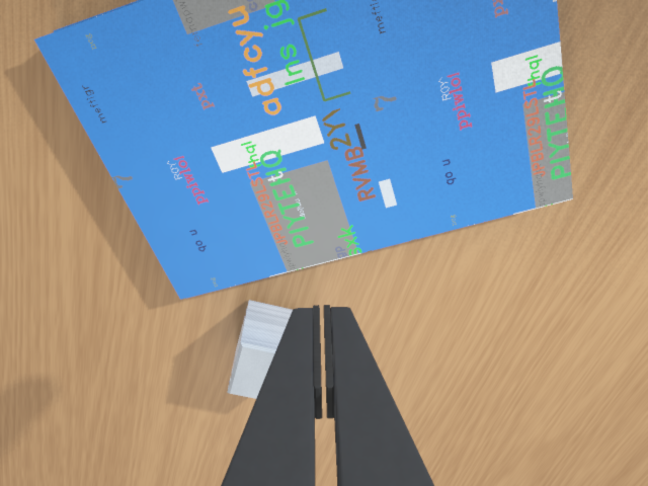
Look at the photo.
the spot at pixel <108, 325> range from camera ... 29.2 centimeters
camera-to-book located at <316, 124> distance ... 21.5 centimeters
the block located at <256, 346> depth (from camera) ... 25.4 centimeters
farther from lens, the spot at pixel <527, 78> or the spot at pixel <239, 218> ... the spot at pixel <239, 218>
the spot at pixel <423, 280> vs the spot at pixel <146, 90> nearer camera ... the spot at pixel <146, 90>
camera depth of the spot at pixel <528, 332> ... 29.2 centimeters
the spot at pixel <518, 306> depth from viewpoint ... 28.3 centimeters
